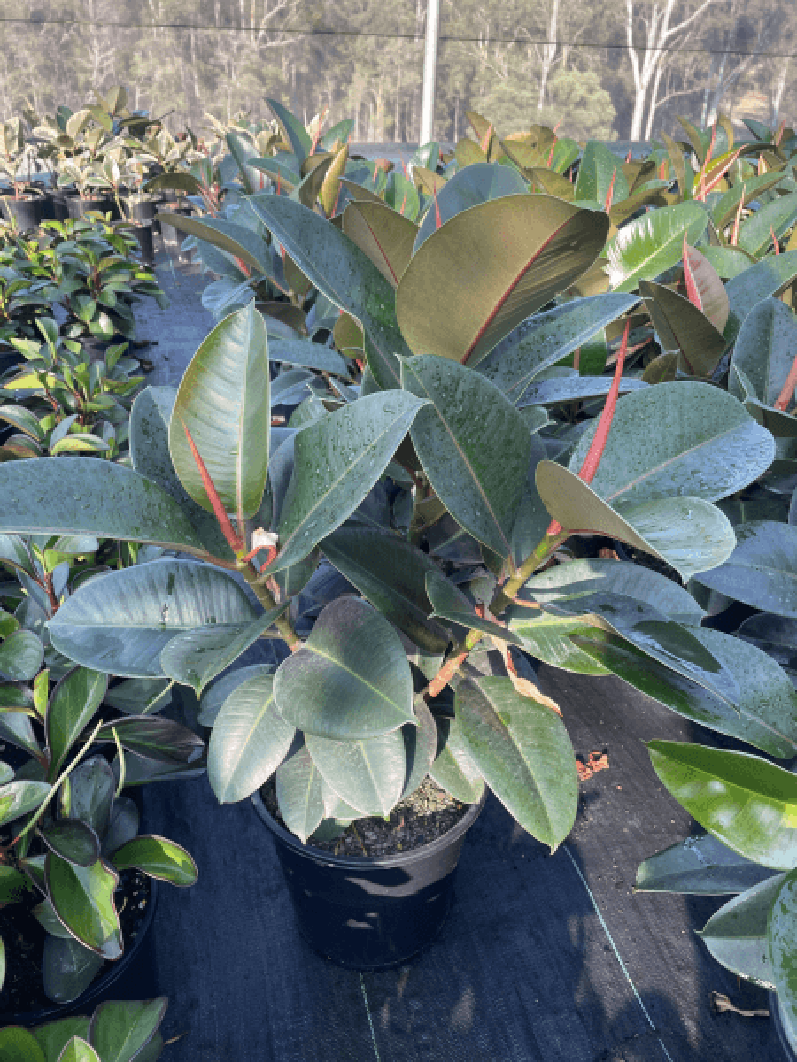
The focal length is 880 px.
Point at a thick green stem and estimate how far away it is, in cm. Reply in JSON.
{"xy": [498, 606], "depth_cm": 66.9}
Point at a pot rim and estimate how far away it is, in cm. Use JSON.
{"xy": [369, 859], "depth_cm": 88.8}
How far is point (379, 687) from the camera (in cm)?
61.9
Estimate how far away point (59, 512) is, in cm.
53.7
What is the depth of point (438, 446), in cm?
57.6
